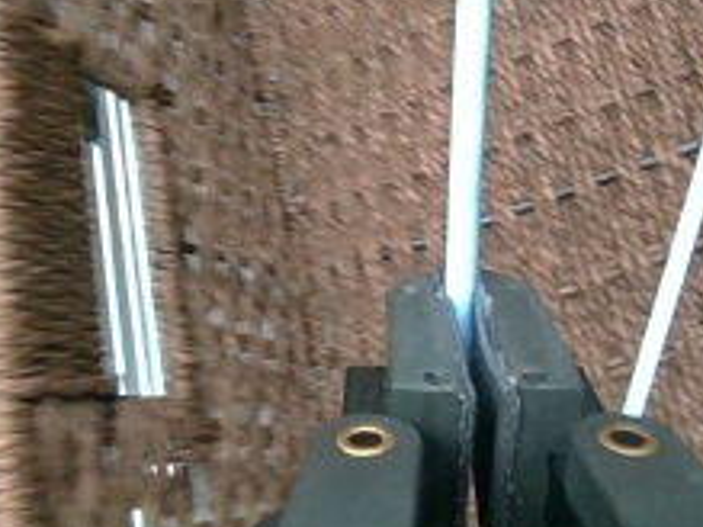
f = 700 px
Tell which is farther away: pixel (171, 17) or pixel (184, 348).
pixel (171, 17)
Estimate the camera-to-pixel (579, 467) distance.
around 0.067 m
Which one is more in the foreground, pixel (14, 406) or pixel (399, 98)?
pixel (14, 406)
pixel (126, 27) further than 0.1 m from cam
yes
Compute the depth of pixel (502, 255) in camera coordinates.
around 0.214 m
